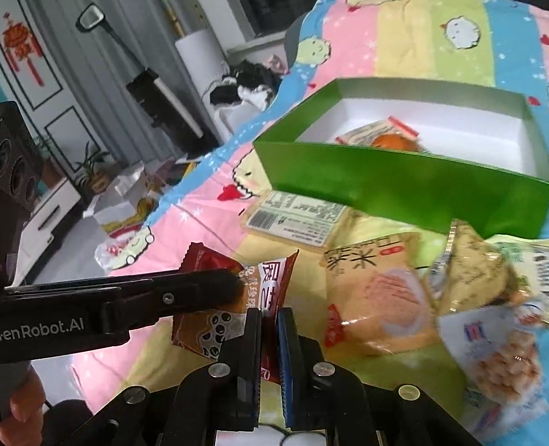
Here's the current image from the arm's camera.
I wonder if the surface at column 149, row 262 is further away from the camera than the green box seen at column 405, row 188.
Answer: Yes.
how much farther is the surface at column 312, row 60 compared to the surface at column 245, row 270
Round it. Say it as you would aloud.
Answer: Forty centimetres.
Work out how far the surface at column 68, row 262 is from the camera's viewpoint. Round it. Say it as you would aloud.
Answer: One hundred thirty-six centimetres.
